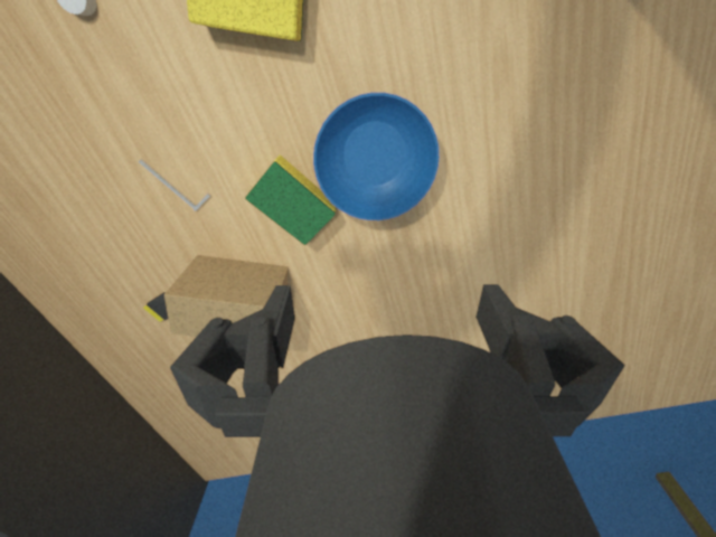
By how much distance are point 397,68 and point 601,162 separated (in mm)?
263

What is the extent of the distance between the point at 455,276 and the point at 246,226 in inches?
11.64

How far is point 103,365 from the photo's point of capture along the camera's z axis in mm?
585

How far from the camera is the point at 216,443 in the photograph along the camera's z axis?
702mm

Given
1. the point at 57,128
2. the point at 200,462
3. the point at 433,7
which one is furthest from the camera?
the point at 200,462

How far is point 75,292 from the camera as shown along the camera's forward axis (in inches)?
19.93

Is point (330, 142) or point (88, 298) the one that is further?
point (88, 298)

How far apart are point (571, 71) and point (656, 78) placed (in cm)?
9.1

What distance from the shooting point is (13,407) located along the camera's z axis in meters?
0.465

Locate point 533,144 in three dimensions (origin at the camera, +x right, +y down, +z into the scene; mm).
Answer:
(201, -142, 394)

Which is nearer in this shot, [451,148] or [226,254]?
[451,148]

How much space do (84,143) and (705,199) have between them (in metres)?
0.751

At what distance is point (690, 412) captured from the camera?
2023mm

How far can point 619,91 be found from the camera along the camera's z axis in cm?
36.5

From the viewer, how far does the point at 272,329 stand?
12.1 cm

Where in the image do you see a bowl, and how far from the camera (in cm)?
(376,156), 39.7 cm

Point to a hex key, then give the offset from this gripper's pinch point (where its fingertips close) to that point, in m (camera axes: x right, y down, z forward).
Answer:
(175, 190), offset (-0.236, -0.109, 0.273)

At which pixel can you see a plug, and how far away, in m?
(158, 308), 0.509 m

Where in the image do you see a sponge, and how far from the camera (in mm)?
(291, 200), 394 mm

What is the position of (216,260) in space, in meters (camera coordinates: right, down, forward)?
(-0.193, -0.011, 0.466)

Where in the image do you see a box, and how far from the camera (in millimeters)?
[219,292], 409 millimeters

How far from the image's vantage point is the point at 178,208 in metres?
0.437
